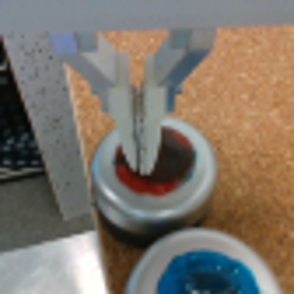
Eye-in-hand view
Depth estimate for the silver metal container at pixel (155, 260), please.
Around 6 inches
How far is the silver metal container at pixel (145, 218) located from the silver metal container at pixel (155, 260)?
Around 1 inch
